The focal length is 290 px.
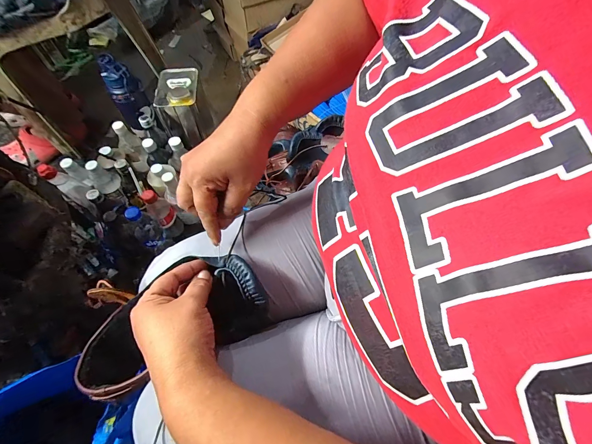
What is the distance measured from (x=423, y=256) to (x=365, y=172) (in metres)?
0.062

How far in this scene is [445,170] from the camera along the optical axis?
152mm

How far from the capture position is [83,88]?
126.5cm

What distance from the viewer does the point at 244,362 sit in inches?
11.23

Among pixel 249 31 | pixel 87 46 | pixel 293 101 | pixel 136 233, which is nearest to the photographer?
pixel 293 101

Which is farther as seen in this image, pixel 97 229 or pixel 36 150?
pixel 36 150

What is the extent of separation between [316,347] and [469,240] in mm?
207

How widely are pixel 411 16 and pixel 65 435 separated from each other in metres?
0.759

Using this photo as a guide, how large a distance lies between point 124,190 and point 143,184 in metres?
0.051

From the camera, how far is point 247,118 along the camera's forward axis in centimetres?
27.6

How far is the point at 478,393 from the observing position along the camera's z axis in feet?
0.404

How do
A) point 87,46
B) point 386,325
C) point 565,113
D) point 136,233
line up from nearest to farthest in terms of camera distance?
1. point 565,113
2. point 386,325
3. point 136,233
4. point 87,46

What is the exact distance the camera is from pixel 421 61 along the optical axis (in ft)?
0.529

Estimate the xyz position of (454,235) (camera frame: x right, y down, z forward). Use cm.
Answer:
(7.8, 0.7, 14.2)

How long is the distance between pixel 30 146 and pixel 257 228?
986 millimetres

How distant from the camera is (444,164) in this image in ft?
0.498

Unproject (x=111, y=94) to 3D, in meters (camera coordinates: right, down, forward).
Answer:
(-0.491, -0.340, 0.776)

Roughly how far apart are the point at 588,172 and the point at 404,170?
0.074 metres

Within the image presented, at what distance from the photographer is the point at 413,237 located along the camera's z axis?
0.156 meters

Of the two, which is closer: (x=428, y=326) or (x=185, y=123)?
(x=428, y=326)

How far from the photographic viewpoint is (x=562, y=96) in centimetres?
12.3

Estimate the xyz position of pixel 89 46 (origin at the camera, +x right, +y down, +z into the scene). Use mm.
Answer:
(-868, -738, 1225)

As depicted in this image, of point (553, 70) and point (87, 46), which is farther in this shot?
point (87, 46)
